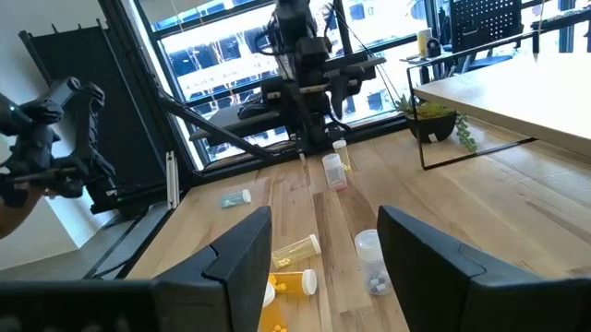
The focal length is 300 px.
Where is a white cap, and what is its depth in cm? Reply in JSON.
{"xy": [308, 275], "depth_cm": 32.8}
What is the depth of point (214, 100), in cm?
324.1
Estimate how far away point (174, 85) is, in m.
3.218
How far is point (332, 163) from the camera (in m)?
0.550
